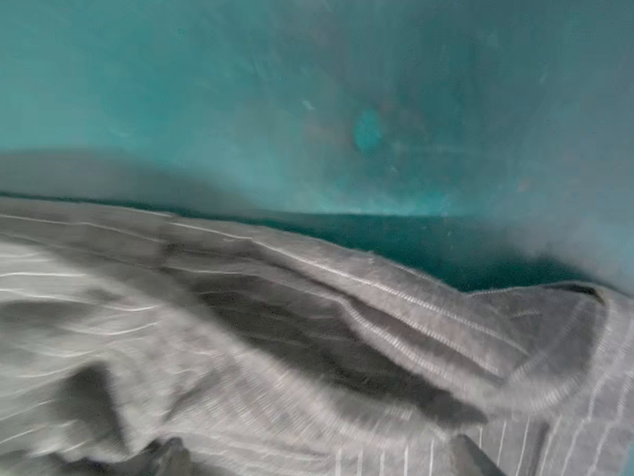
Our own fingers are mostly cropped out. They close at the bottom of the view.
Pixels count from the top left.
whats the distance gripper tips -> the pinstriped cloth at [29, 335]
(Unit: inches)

6.2

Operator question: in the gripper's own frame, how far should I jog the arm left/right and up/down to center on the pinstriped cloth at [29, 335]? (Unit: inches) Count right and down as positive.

(-5.4, 0.8)

